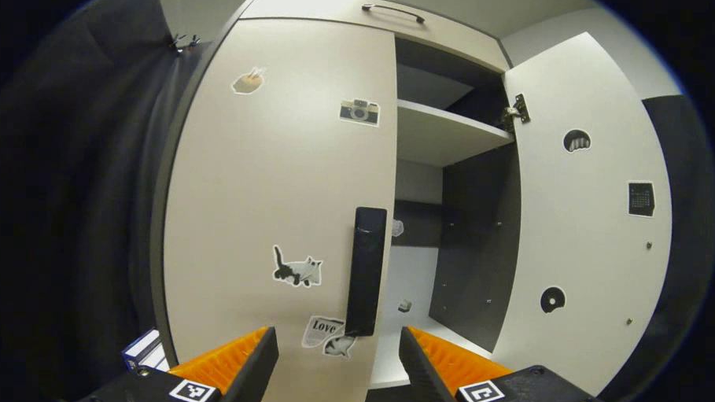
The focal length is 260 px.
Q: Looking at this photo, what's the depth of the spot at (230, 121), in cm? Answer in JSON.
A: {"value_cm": 23.5}
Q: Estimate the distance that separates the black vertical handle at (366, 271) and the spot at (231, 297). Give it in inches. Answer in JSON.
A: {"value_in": 5.6}
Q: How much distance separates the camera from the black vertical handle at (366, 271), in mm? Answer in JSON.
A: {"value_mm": 221}
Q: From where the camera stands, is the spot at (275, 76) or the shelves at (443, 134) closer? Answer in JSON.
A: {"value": "spot at (275, 76)"}
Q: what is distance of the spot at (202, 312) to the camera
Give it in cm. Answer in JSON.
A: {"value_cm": 20.5}
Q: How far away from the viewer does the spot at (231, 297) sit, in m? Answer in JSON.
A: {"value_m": 0.216}
